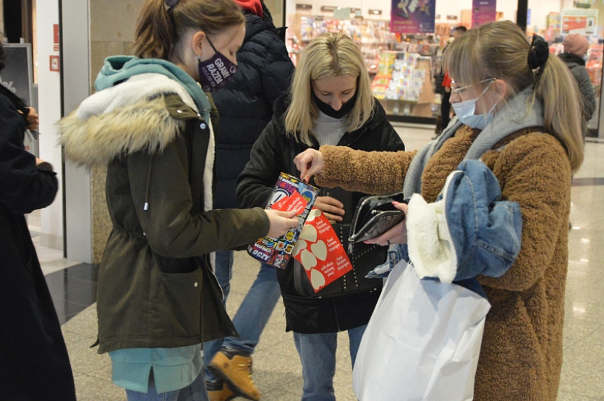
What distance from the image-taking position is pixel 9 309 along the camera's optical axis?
89.2 inches

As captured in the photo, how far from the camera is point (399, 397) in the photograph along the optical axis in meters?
1.62

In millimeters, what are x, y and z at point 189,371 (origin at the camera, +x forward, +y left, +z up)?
(1969, 294, -449)

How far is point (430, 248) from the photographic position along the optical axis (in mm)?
1592

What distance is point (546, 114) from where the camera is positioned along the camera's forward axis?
169 cm

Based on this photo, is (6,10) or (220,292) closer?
(220,292)

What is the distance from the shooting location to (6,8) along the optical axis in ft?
40.2

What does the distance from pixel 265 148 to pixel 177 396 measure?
921 mm

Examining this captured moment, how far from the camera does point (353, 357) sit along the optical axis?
247 cm

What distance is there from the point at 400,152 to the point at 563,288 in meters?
0.68

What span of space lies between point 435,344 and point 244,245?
25.1 inches

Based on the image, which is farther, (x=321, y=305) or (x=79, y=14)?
(x=79, y=14)

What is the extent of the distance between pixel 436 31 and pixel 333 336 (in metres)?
11.5

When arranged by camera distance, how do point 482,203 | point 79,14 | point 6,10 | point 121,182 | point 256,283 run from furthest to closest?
1. point 6,10
2. point 79,14
3. point 256,283
4. point 121,182
5. point 482,203

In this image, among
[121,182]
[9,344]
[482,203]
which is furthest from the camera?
[9,344]

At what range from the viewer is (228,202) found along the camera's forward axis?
3.70 metres

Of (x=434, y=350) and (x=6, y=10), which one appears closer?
(x=434, y=350)

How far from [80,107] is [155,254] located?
1.35ft

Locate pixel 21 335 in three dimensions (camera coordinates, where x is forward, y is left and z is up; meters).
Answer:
(2.29, 0.85, -0.41)

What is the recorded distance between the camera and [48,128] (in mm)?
5632

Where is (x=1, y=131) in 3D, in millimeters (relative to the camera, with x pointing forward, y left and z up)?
(2192, 876, 202)

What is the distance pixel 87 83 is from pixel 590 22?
38.4 feet

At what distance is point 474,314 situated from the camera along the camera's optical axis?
160 cm
